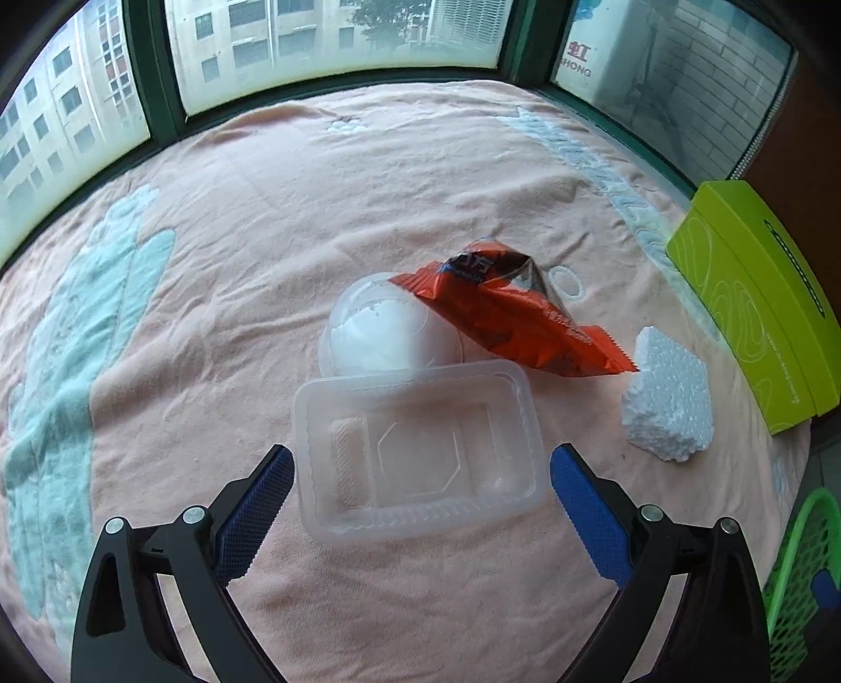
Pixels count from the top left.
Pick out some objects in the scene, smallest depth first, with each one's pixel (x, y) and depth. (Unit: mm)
- red snack bag: [494, 293], 117 mm
- white styrofoam block: [667, 412], 122 mm
- clear plastic container: [405, 454], 132 mm

